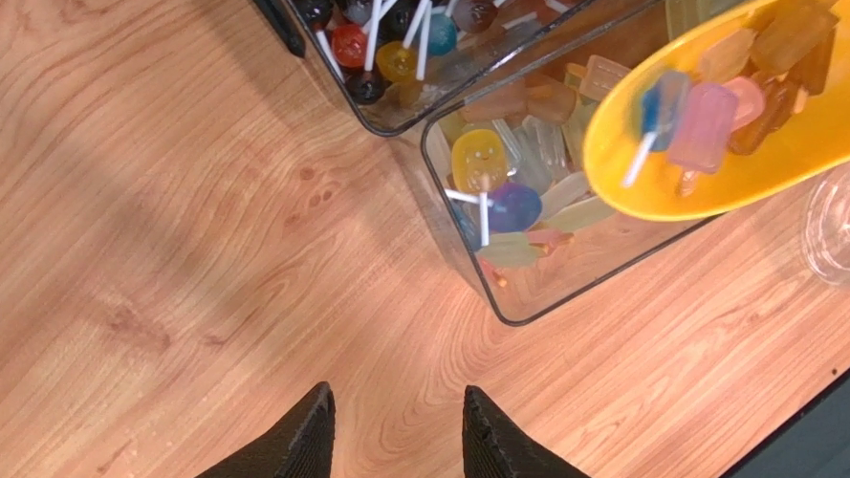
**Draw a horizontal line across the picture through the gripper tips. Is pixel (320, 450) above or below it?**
Below

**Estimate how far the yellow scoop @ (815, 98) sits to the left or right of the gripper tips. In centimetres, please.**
Right by 13.8 cm

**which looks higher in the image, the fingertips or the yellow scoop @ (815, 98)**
The yellow scoop @ (815, 98)

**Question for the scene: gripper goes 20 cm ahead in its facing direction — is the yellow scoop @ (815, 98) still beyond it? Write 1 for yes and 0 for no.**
0

